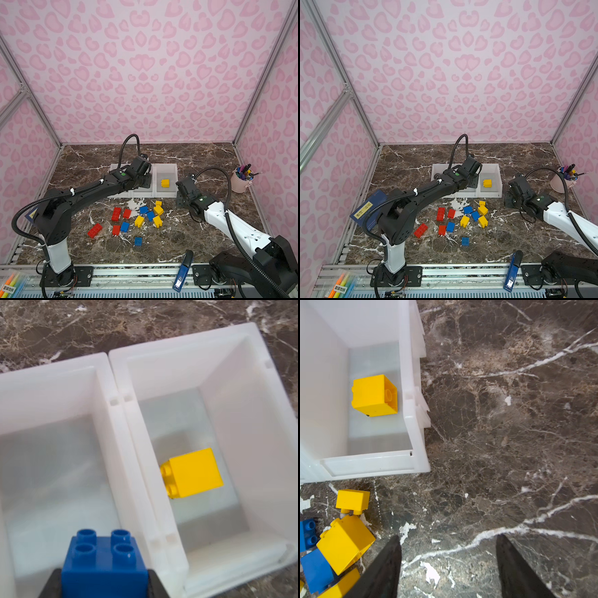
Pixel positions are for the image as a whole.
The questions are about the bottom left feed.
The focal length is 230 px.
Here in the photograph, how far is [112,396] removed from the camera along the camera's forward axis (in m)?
0.151

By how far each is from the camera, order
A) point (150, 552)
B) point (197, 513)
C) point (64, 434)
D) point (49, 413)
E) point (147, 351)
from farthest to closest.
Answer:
point (197, 513), point (64, 434), point (49, 413), point (147, 351), point (150, 552)

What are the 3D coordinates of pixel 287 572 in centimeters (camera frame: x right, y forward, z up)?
(12.7, 24.8, -11.0)

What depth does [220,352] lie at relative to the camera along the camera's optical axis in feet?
0.672

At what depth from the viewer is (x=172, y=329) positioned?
27.7cm

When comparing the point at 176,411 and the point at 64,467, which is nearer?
the point at 64,467

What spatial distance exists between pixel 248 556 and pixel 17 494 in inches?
7.69

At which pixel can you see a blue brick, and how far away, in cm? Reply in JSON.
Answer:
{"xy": [103, 555], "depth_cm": 9.1}

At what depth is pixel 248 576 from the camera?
0.654ft

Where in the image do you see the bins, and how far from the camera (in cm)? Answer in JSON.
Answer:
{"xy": [18, 377], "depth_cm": 13.6}

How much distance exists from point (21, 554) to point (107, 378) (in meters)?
0.154

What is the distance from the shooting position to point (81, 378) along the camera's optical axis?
157mm

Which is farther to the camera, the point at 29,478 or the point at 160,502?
the point at 29,478

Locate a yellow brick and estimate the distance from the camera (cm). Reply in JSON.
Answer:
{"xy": [194, 472], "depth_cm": 20.3}

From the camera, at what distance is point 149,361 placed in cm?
17.3

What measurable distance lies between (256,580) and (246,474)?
9.4 centimetres

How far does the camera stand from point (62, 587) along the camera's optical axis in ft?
0.253

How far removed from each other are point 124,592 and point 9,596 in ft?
0.420

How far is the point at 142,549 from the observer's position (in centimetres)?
14.7

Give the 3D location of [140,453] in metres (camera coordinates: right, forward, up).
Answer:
(-0.007, 0.148, -0.003)
